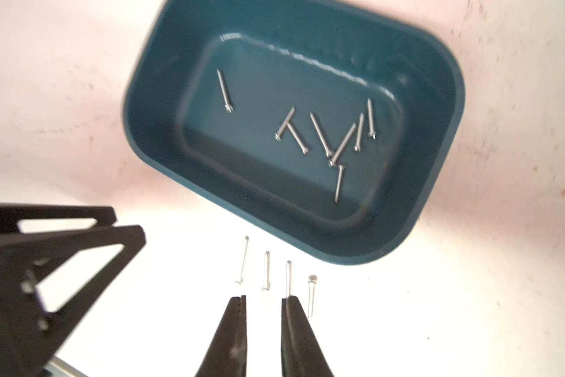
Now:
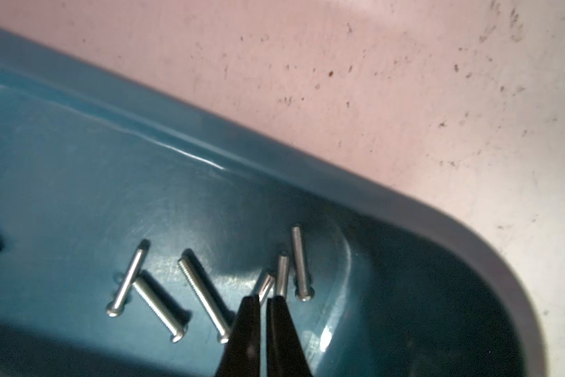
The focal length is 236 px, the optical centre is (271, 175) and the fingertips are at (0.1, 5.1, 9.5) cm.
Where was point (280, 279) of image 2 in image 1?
[360, 127]
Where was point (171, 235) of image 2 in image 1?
[307, 105]
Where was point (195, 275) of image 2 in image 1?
[317, 123]
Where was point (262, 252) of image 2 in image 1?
[351, 114]
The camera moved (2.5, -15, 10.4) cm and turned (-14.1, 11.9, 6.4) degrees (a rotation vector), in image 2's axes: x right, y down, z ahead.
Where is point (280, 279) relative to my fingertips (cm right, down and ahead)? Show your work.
Match in image 1: (360, 127)
Lens distortion: small
With the camera's turn undone = (360, 127) rotated by (14.1, -11.9, -6.4) degrees = (303, 59)
Disparity in y = 59 - 279 = -220 px
Pixels from centre = 59 - 175 = -116 px
Depth = (focal length * move down - pixels from centre * move ahead) / disparity = (236 * (-15) - (-116) * 10.4) / (-220) = (-3540 - (-1206.4)) / (-220) = -2333.6 / (-220) = 10.6 cm
Right of the camera ≈ 0.4 cm
Down from the camera ≈ 4.3 cm
From the fingertips = (right, down, depth) - fingertips = (0.4, 4.3, 10.6) - (0.1, 5.1, 9.5) = (0.3, -0.8, 1.1) cm
Between the fingers? maybe
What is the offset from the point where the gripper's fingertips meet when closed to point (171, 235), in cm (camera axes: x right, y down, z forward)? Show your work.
Match in image 1: (307, 105)
Lens distortion: small
With the camera's turn undone = (307, 105) rotated by (14.1, -11.9, -6.4) degrees = (246, 35)
Disparity in y = 35 - 235 = -200 px
Pixels from centre = 35 - 175 = -140 px
Depth = (focal length * move down - pixels from centre * move ahead) / disparity = (236 * (-15) - (-140) * 10.4) / (-200) = (-3540 - (-1456)) / (-200) = -2084 / (-200) = 10.4 cm
Right of the camera ≈ -4.4 cm
Down from the camera ≈ 2.4 cm
From the fingertips = (right, down, depth) - fingertips = (-4.4, 2.4, 10.4) - (0.1, 5.1, 9.5) = (-4.5, -2.7, 0.9) cm
Between the fingers? no
